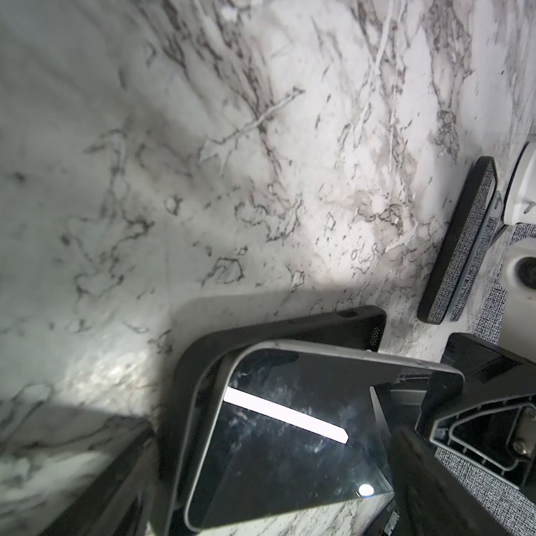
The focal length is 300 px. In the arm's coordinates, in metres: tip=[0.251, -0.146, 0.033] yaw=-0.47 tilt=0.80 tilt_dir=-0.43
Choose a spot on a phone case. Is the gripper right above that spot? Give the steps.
Phone case: at (294, 325)
Spot straight below the gripper: (246, 427)
Offset right in the picture ≈ 0.035 m
Offset up in the picture ≈ 0.018 m
Picture right, in the arm's axes = (cos(yaw), sin(yaw)) = (cos(-0.47), sin(-0.47)) = (0.892, -0.453)
Picture up, in the arm's axes = (-sin(yaw), cos(yaw)) = (0.453, 0.892)
Move = offset right · picture right + offset up · picture up = 0.035 · (0.892, -0.453) + 0.018 · (0.453, 0.892) = (0.039, 0.000) m
Goal = tip + move = (0.251, -0.146) + (0.039, 0.000) = (0.290, -0.146) m
Distance to move = √(0.039² + 0.000²) = 0.039 m
Lined up (within 0.02 m)? 0.039 ≥ 0.02, so no
